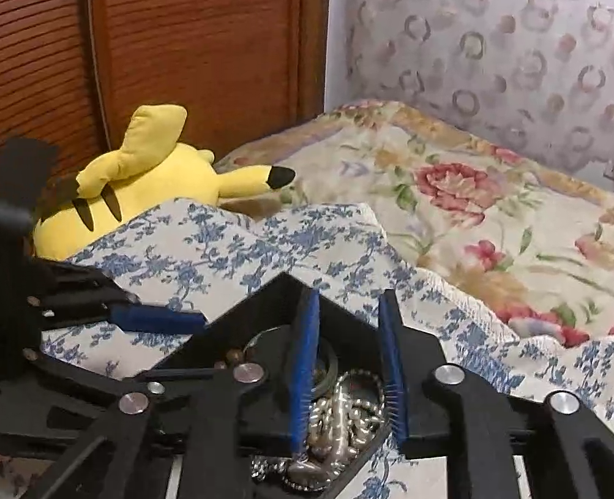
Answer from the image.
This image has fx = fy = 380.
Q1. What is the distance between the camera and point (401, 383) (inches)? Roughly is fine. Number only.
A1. 3

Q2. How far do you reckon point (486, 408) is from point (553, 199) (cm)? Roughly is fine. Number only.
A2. 114

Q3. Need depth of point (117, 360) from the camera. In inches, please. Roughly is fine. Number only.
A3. 11

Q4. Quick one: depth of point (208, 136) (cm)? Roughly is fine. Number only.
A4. 107

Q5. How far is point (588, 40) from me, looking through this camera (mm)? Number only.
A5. 1194

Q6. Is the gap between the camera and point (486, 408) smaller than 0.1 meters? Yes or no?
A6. Yes.

